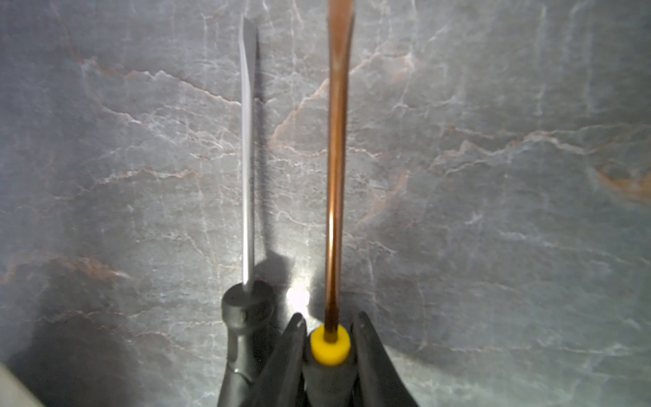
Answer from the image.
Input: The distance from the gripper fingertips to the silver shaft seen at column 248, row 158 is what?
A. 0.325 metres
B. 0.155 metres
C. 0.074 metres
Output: C.
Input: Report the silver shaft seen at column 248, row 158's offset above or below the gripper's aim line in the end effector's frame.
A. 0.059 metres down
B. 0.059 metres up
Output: B.
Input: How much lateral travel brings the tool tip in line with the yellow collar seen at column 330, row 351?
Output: 0.001 metres to the right
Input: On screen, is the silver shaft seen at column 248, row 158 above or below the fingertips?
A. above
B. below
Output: A.
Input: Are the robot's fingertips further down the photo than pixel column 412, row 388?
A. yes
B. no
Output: B.
